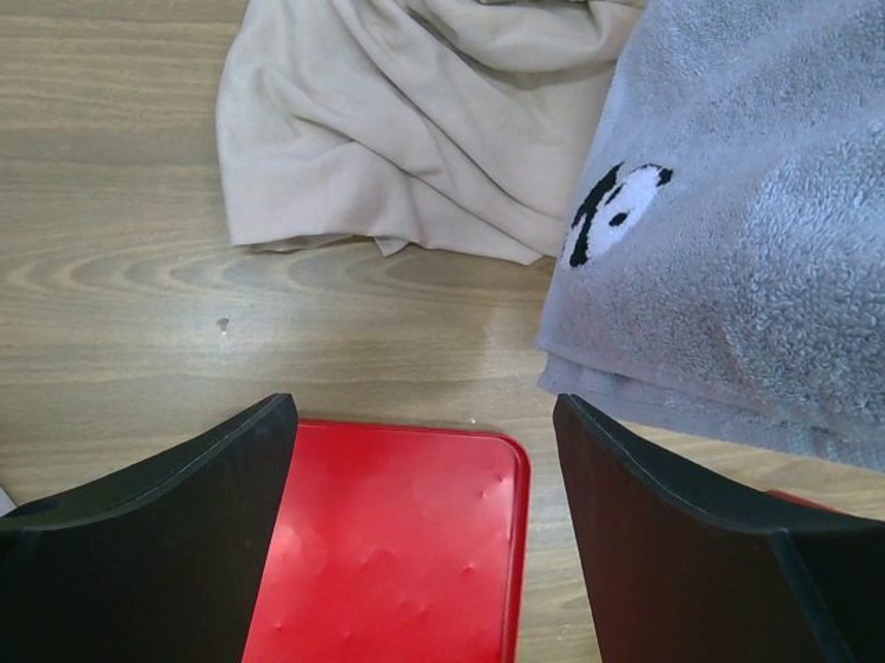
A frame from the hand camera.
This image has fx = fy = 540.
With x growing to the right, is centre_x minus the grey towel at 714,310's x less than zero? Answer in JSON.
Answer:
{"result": "yes"}
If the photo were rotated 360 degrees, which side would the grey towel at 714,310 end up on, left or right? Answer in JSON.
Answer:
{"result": "right"}
